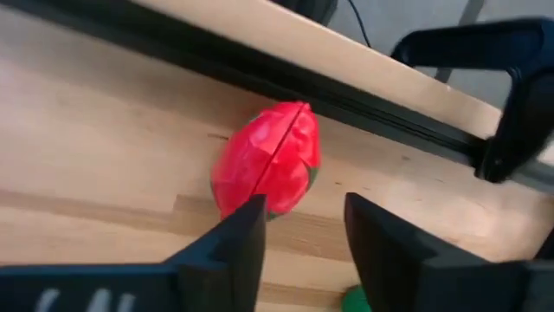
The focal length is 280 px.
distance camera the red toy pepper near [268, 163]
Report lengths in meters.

0.108 m.

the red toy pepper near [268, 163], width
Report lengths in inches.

1.7 in.

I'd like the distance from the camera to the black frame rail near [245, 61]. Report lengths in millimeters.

108 mm.

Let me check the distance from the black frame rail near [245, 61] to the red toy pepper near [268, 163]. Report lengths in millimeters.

40 mm.

